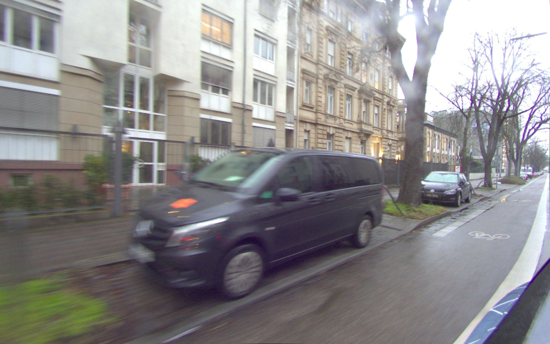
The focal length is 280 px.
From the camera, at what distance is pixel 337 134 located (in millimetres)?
24529

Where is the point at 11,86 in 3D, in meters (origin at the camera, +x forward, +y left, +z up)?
(9.96, 9.09, 2.78)

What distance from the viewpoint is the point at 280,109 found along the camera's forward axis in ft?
64.4

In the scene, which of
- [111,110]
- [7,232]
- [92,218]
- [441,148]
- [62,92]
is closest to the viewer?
[7,232]

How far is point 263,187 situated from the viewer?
3705 millimetres

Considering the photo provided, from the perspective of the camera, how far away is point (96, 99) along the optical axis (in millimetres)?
12008

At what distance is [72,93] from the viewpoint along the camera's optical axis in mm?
11175

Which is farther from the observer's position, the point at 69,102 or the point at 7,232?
the point at 69,102

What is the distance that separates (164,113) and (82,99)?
3705 mm

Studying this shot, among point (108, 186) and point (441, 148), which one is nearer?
point (108, 186)

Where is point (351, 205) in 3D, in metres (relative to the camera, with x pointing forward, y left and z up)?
(5.17, -1.47, -0.63)

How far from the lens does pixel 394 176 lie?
19438 millimetres

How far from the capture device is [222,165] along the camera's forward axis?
4796 millimetres

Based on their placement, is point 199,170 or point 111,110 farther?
point 111,110

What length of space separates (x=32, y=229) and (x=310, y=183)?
220 inches

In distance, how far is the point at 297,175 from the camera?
4.77m

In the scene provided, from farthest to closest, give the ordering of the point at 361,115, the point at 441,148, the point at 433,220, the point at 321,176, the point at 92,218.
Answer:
the point at 441,148 → the point at 361,115 → the point at 433,220 → the point at 92,218 → the point at 321,176

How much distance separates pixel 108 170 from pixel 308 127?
16.8 metres

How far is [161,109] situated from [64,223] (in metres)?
11.3

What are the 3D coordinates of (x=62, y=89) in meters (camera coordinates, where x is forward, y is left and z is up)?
(10.94, 8.05, 2.94)

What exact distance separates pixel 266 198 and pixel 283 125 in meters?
16.6

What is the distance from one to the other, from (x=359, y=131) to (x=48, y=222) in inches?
1023

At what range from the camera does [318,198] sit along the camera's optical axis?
4.38 meters
